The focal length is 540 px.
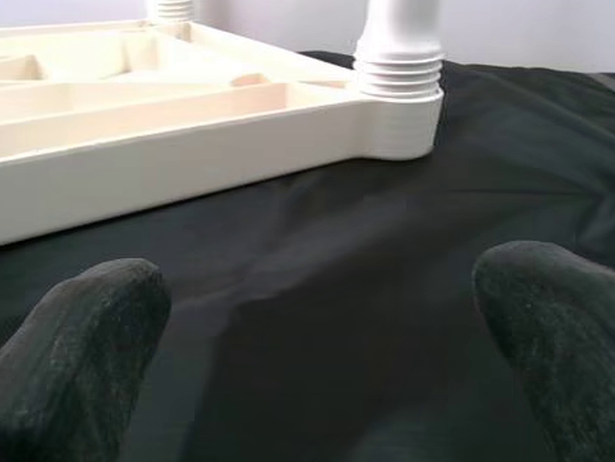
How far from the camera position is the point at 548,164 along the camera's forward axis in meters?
0.286

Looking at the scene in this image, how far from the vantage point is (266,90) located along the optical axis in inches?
11.56

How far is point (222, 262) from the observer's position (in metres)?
0.206

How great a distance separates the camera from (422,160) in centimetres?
29.6

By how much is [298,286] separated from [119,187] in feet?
0.297

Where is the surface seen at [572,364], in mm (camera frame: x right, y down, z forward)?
(36, 18, 75)

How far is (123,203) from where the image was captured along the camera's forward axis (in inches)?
8.93

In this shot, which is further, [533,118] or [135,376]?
[533,118]

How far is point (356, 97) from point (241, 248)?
0.106m

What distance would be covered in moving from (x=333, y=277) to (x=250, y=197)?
2.97 inches

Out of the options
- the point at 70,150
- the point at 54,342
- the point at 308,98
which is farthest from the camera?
the point at 308,98

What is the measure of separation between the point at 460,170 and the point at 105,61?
29.0 cm

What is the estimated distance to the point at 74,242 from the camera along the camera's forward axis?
213 mm

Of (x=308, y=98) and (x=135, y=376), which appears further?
(x=308, y=98)

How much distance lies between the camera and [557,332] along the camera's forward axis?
3.04 inches

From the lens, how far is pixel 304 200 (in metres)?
0.250

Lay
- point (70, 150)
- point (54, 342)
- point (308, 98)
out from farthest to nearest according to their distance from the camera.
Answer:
point (308, 98), point (70, 150), point (54, 342)

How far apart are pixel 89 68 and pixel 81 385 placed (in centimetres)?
39.5

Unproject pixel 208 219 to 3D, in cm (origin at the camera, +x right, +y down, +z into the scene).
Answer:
(-4.4, -0.5, 23.4)

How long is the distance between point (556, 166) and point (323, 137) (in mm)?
123

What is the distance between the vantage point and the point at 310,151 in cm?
26.9

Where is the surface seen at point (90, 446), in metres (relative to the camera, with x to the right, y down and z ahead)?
(-0.028, 0.028, 0.068)

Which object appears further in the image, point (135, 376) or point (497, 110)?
point (497, 110)
